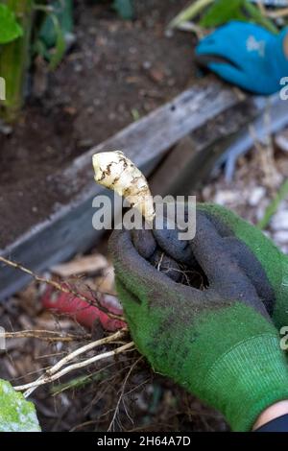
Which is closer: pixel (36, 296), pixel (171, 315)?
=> pixel (171, 315)
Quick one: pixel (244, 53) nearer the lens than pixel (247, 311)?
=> No
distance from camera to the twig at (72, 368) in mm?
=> 824
